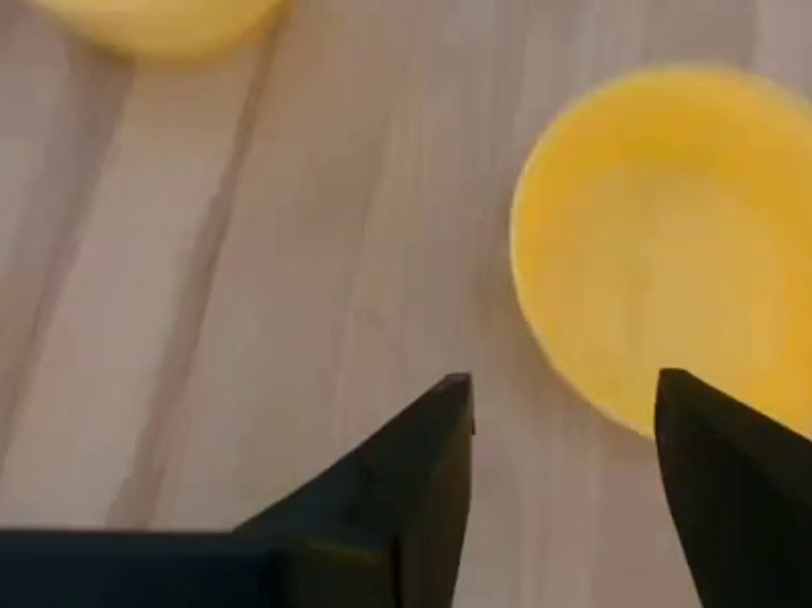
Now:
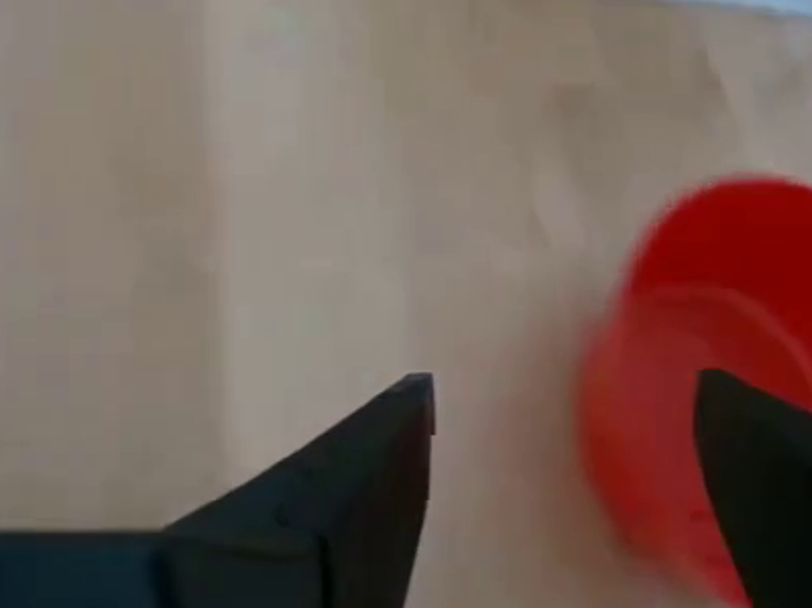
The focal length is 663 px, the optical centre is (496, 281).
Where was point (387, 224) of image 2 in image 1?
out of view
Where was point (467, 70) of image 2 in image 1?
out of view
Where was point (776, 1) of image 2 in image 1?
out of view
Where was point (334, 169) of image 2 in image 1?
out of view
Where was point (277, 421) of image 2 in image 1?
out of view
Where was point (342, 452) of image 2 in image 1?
on the gripper
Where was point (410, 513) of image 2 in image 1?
on the gripper
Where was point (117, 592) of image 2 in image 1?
on the gripper
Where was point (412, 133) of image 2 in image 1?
out of view
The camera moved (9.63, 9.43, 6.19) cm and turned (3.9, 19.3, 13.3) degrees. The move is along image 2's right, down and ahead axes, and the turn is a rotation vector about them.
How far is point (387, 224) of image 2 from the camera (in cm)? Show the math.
Match in image 1: out of view, so can't triangulate
Depth ≈ 18.7 cm
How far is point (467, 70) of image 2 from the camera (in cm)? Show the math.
Match in image 1: out of view, so can't triangulate
Depth ≈ 22.0 cm
